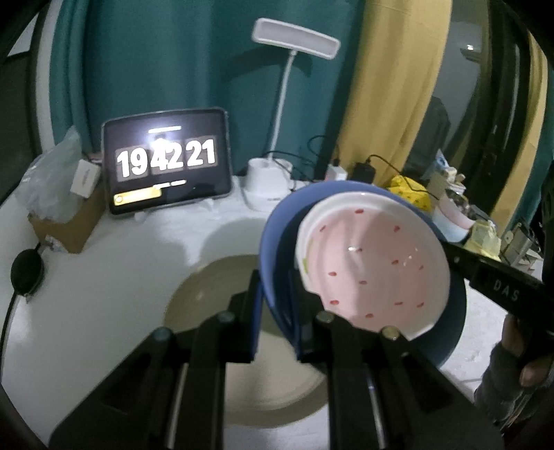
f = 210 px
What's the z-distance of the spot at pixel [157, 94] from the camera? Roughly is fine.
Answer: roughly 13 in
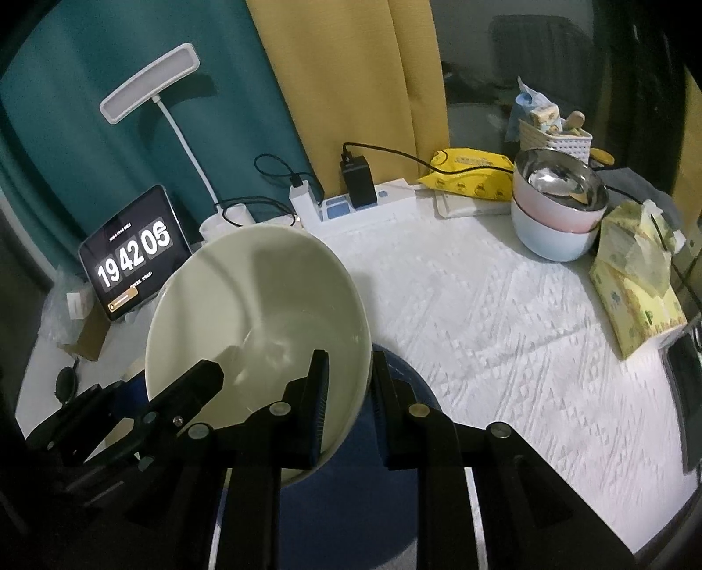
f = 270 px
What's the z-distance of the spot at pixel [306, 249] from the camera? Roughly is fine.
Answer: roughly 5 in
